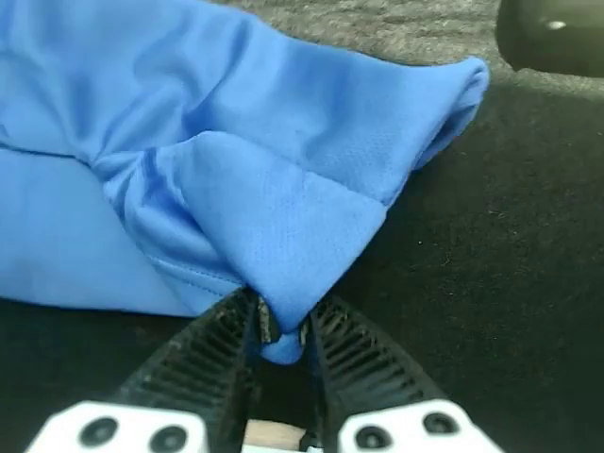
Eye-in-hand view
camera to the spot at pixel (x=526, y=67) distance pls
Options: 19.8 cm | 9.7 cm
=> 19.8 cm
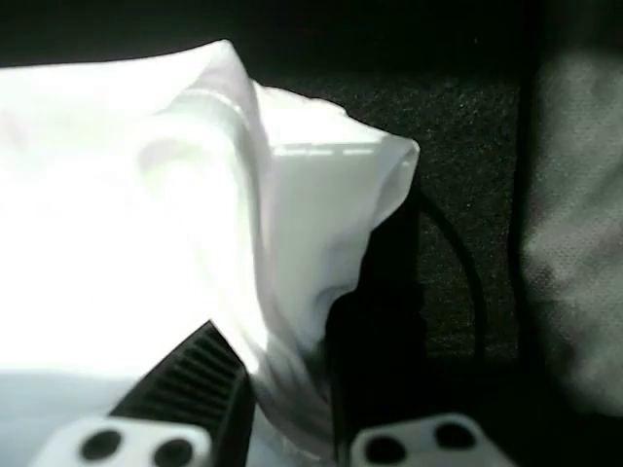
camera to the spot at pixel (x=261, y=349) distance pls
Options: 11.2 cm | 24.5 cm | 53.5 cm | 117.2 cm
=> 11.2 cm
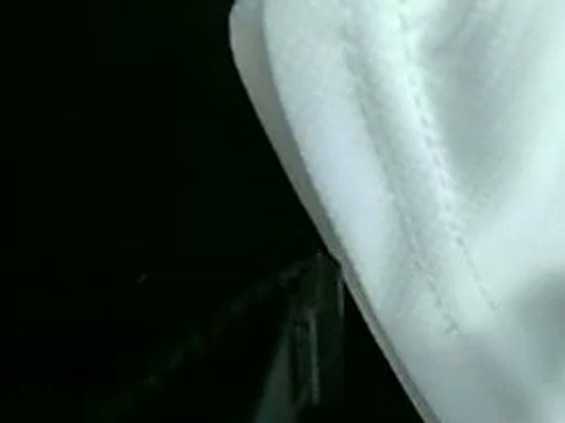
camera to the spot at pixel (x=543, y=185) distance pls
Options: 3.8 cm | 13.7 cm | 7.2 cm | 2.0 cm
=> 13.7 cm
